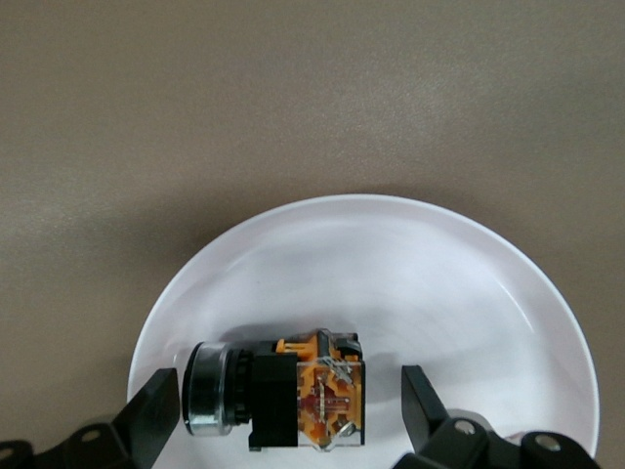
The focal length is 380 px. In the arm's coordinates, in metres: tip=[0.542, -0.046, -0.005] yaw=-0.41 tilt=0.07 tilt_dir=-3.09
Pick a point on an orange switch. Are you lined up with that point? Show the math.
Orange switch: pixel (278, 393)
Spot straight below the gripper: (289, 373)
Error right in the image ≈ 0.000 m
Error up in the image ≈ 0.005 m (measured in the arm's xy plane; from this camera angle, the point appears below the landing spot)
Image right, in the arm's axes = (cos(yaw), sin(yaw)) = (cos(-0.41), sin(-0.41)) = (0.917, -0.399)
Image up, in the arm's axes = (-sin(yaw), cos(yaw)) = (0.399, 0.917)
Move = error right × image right + error up × image up = 0.000 × (0.917, -0.399) + 0.005 × (0.399, 0.917) = (0.002, 0.005) m
Goal = tip + move = (0.542, -0.046) + (0.002, 0.005) = (0.544, -0.041) m
Length of the move = √(0.002² + 0.005²) = 0.005 m
Lined up (within 0.02 m)? 0.005 < 0.02, so yes
